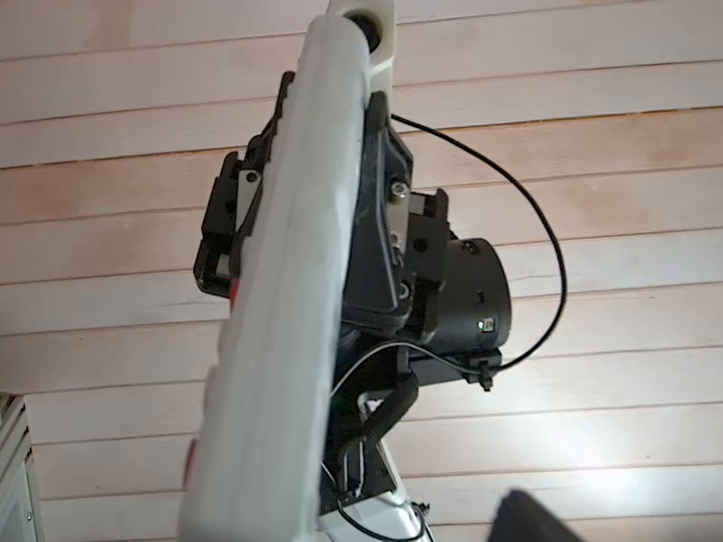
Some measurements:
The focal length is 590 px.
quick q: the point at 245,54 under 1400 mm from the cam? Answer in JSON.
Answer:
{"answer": true}
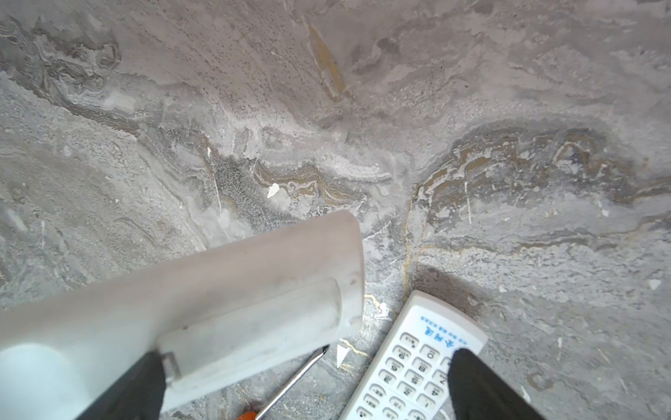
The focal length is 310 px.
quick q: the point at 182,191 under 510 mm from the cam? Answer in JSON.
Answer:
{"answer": true}
